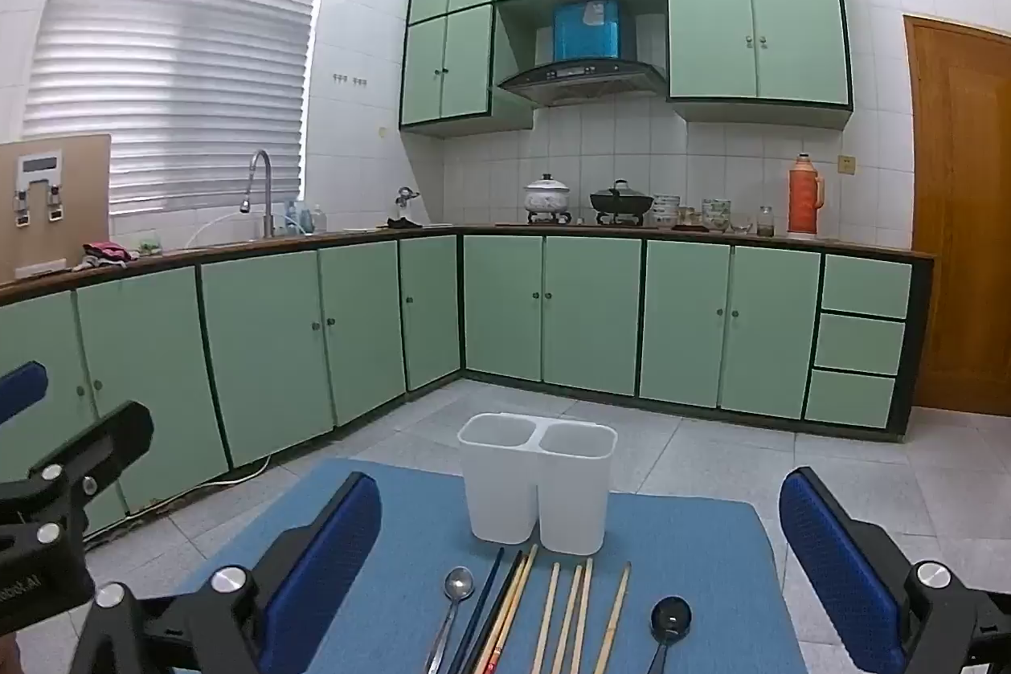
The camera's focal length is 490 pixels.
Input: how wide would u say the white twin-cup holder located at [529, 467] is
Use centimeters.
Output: Close to 14.1 cm.
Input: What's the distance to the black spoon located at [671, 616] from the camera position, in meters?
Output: Looks like 0.365 m.
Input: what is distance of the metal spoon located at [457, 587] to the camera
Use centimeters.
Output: Roughly 40.4 cm.
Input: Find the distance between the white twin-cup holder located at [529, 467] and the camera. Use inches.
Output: Estimated at 17.6 in.
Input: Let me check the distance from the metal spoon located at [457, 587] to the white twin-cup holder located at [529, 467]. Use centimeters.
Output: Roughly 13.5 cm.
